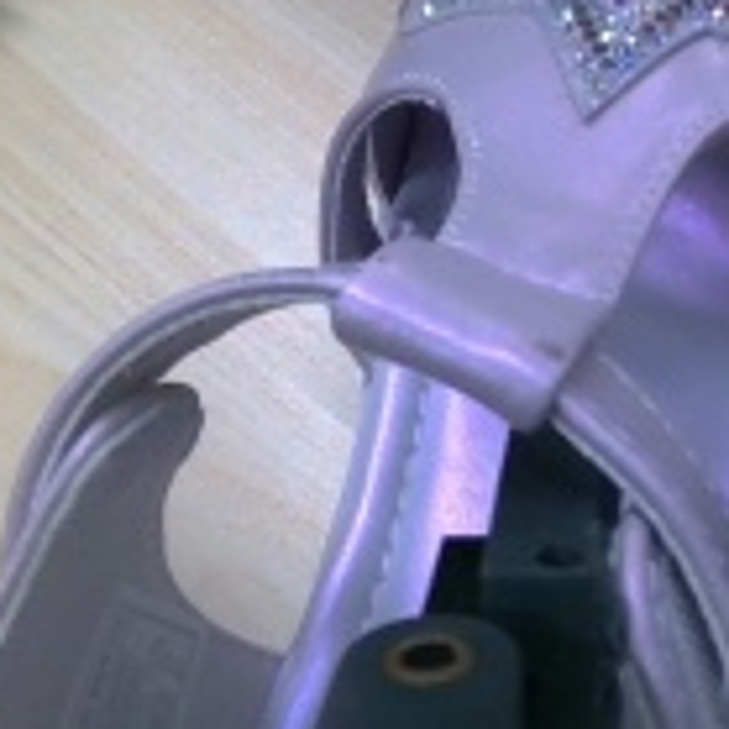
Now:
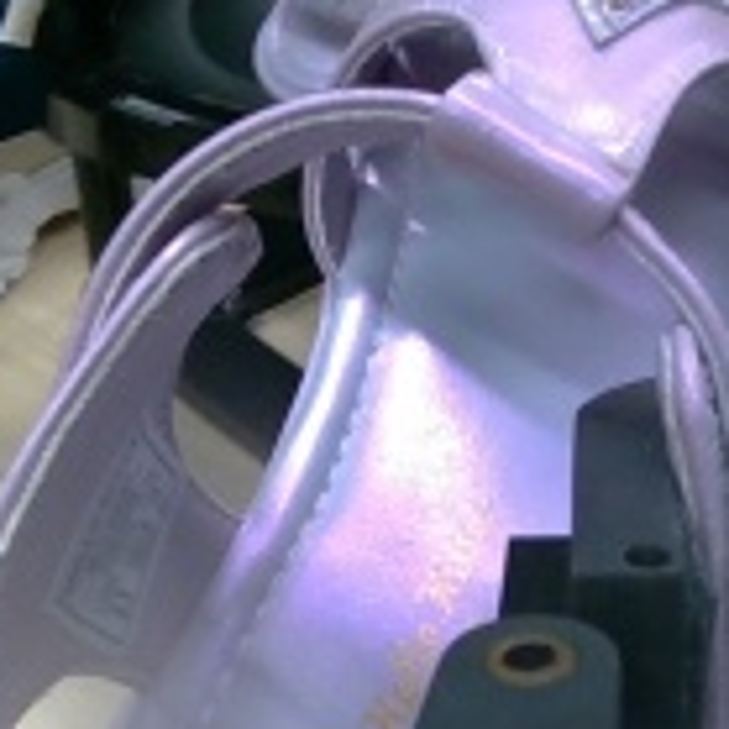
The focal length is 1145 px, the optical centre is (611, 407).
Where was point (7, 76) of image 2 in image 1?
out of view
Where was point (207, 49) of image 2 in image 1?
out of view
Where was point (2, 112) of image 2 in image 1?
out of view
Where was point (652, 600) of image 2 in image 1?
on the gripper
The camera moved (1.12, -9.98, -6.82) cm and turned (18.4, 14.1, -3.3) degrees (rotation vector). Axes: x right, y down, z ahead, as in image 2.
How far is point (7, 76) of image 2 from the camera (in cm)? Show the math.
In image 1: out of view, so can't triangulate
Depth ≈ 34.9 cm
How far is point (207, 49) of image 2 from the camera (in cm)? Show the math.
In image 1: out of view, so can't triangulate
Depth ≈ 29.6 cm
